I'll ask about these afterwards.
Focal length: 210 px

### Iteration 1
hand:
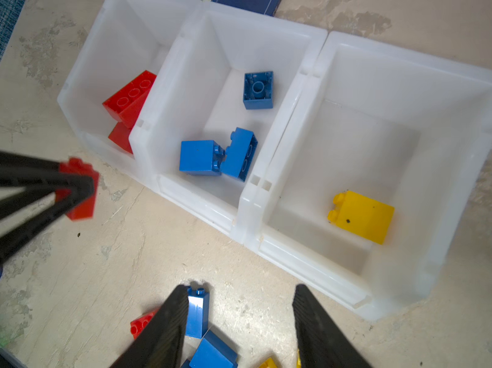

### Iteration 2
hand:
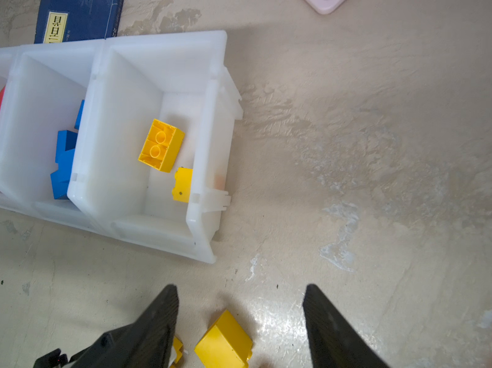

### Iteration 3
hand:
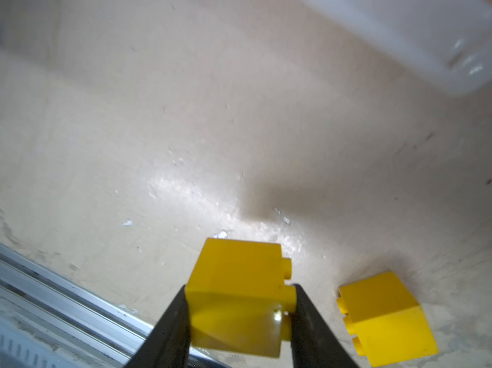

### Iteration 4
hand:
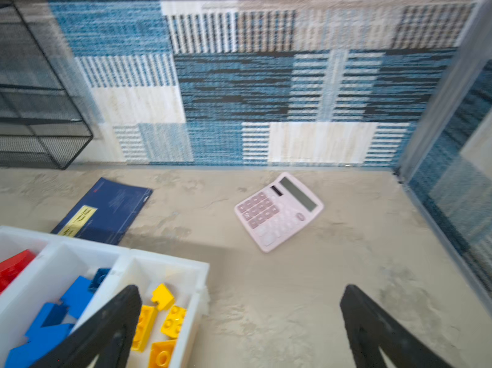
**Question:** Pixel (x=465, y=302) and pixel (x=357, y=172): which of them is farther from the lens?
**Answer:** Pixel (x=357, y=172).

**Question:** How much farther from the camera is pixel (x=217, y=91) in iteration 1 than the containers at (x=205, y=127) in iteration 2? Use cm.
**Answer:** 9.9 centimetres.

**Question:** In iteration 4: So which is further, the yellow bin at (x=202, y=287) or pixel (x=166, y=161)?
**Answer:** Pixel (x=166, y=161).

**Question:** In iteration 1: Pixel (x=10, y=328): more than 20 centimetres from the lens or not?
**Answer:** Yes.

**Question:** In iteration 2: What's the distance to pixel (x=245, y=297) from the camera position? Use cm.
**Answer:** Roughly 21.5 centimetres.

